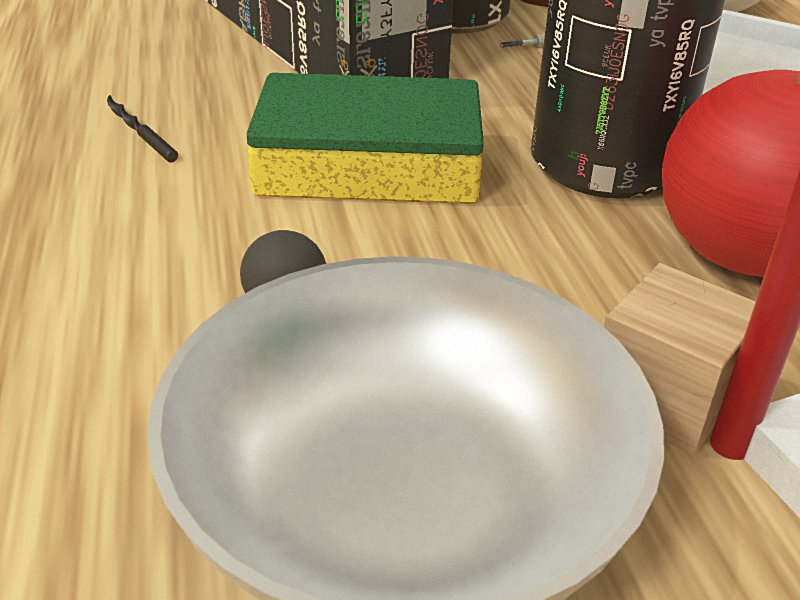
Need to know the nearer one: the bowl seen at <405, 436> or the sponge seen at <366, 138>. the bowl
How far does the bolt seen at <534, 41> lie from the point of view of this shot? about 47.7 centimetres
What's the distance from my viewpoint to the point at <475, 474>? about 23.6 centimetres
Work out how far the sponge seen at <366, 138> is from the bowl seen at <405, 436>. about 13.3 centimetres
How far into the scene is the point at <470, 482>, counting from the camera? about 23.4 centimetres
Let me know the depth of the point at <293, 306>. about 25.7 centimetres
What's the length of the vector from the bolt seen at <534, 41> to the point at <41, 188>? about 26.3 centimetres
